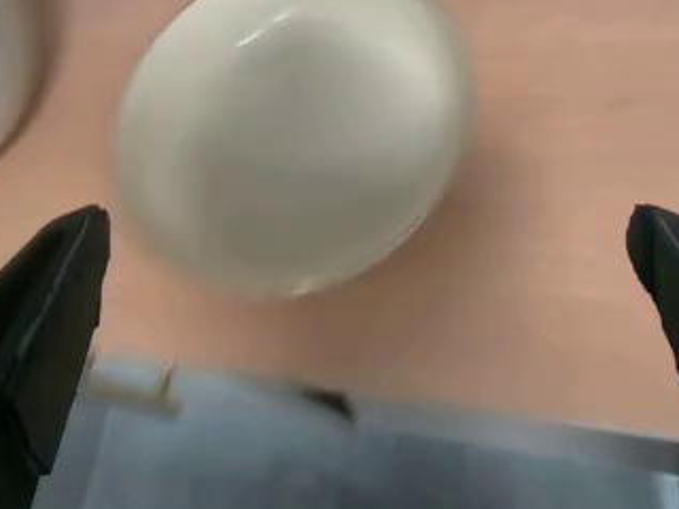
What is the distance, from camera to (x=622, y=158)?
26.6cm

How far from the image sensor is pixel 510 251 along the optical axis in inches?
10.26

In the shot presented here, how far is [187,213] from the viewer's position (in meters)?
0.30

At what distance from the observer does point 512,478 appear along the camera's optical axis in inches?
36.29

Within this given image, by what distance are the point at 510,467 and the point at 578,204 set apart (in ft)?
2.43

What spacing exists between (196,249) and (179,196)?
32 millimetres

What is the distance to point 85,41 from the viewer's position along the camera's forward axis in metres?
0.36

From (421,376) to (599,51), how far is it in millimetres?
153

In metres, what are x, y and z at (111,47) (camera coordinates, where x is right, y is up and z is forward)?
(-0.116, 0.106, 0.352)

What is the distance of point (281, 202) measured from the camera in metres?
0.29

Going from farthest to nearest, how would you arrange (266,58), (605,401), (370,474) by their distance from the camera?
(370,474), (266,58), (605,401)

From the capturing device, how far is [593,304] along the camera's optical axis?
0.807ft

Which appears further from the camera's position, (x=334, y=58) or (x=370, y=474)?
(x=370, y=474)

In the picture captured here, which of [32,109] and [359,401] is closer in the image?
[359,401]

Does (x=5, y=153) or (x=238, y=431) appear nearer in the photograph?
(x=5, y=153)

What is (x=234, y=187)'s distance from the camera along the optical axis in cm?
29.9

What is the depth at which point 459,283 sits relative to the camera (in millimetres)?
260

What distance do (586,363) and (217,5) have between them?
0.22m

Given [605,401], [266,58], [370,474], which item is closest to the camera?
[605,401]

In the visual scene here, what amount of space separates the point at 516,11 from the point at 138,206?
0.18m

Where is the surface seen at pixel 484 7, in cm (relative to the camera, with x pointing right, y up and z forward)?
(6.5, 11.0, 30.9)

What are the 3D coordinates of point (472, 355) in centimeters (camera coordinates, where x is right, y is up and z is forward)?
(4.7, -3.6, 24.8)

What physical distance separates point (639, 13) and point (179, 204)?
20.9cm
